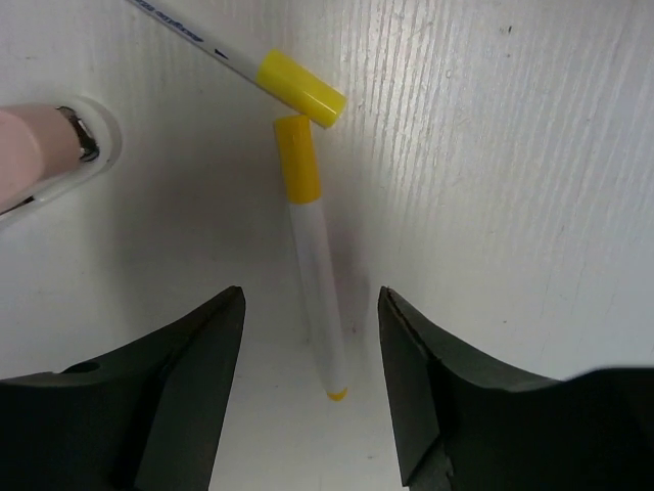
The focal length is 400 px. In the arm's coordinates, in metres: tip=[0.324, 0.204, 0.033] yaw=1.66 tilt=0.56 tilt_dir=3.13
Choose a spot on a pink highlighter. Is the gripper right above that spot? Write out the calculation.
Pink highlighter: pixel (55, 147)
Spot straight below the gripper: (309, 277)
Offset right in the picture ≈ -0.072 m
Offset up in the picture ≈ 0.055 m
Picture right, in the arm's axes = (cos(yaw), sin(yaw)) = (cos(1.66), sin(1.66)) = (-0.089, 0.996)
Picture up, in the arm's axes = (-sin(yaw), cos(yaw)) = (-0.996, -0.089)
Move = offset right × picture right + offset up × picture up = -0.072 × (-0.089, 0.996) + 0.055 × (-0.996, -0.089) = (-0.048, -0.077) m
Goal = tip + move = (0.324, 0.204) + (-0.048, -0.077) = (0.276, 0.127) m
Distance to move = √((-0.048)² + (-0.077)²) = 0.091 m
Lined up (within 0.02 m)? 0.091 ≥ 0.02, so no
